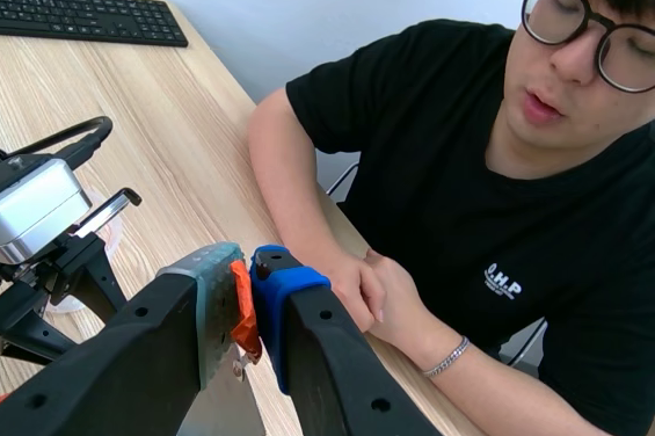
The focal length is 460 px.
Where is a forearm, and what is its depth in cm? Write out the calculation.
Pixel: (282, 150)
Edges: (257, 183), (315, 166)
Apparent size = √((315 - 257)² + (183 - 166)²) = 60 px
Physical size ≈ 8.0 cm
Depth = focal length × physical size / apparent size = 460 × 8.0 / 60 = 61.3 cm
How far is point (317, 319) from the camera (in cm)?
8.9
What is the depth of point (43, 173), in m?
0.186
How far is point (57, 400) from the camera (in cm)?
6.3
